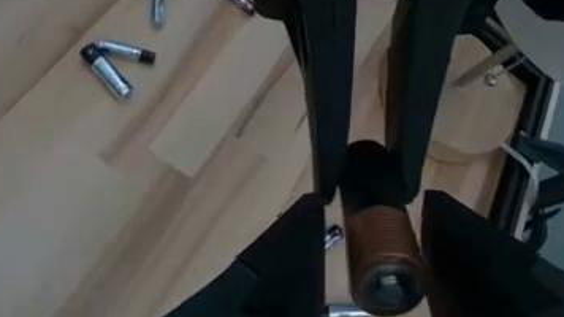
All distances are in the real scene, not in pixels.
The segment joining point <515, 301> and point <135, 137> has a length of 37 cm.
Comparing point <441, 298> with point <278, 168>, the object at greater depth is point <278, 168>.
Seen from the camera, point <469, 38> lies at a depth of 51 cm.
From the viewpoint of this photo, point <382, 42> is 52 cm away.
